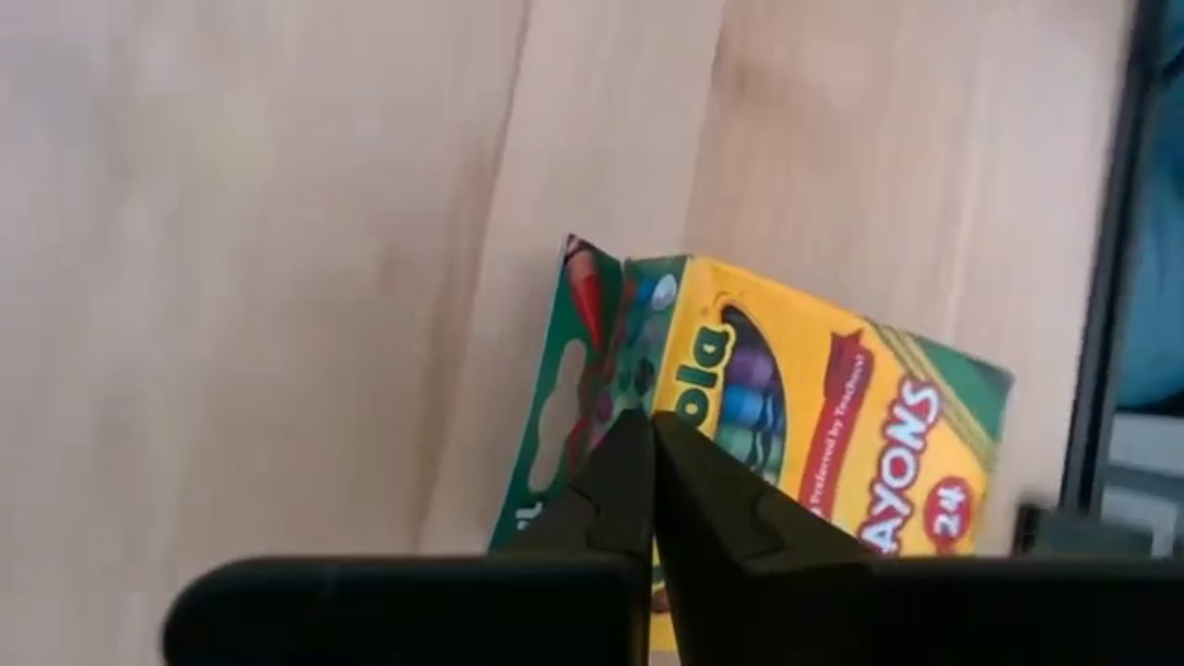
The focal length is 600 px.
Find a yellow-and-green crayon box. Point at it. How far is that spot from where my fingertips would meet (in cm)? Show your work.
Where the fingertips would meet: pixel (652, 443), depth ≈ 11.0 cm
Yellow-and-green crayon box: pixel (853, 407), depth ≈ 12.1 cm
Ahead = object depth − fingertip depth = 12.1 − 11.0 = 1.1 cm
Right of the fingertips ≈ 4.2 cm
Down from the fingertips ≈ -0.5 cm
Total distance = √(ahead² + right² + down²) = √(1.1² + 4.2² + (-0.5)²) = 4.4 cm
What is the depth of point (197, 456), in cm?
10.9
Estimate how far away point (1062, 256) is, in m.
0.186
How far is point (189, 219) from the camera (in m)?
0.108
